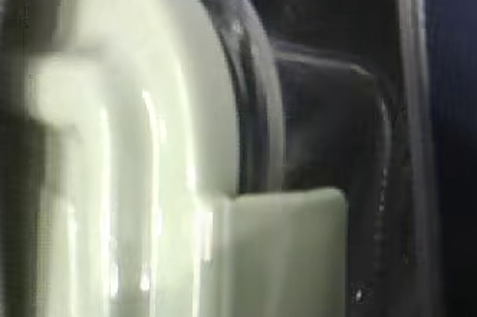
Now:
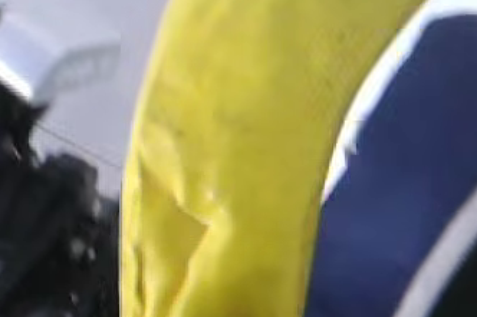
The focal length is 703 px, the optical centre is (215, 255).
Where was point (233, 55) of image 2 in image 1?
out of view
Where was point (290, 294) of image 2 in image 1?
moved
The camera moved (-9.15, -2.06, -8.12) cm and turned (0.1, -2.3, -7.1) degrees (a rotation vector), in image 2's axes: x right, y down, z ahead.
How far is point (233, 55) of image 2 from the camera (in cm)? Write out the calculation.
Same point in image 1: out of view, so can't triangulate
Depth ~ 9.3 cm
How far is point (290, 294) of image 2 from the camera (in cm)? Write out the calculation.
Same point in image 1: it moved, so can't triangulate
Depth ~ 9.9 cm
